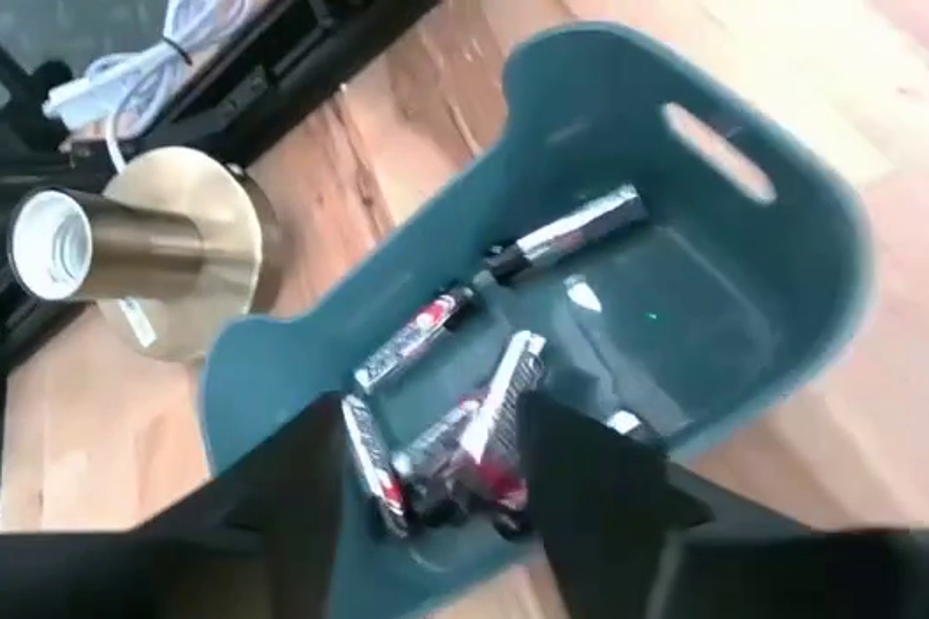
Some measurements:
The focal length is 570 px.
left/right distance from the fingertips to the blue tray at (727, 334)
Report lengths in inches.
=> right 3.2
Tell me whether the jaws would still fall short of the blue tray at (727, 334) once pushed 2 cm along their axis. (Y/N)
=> Y
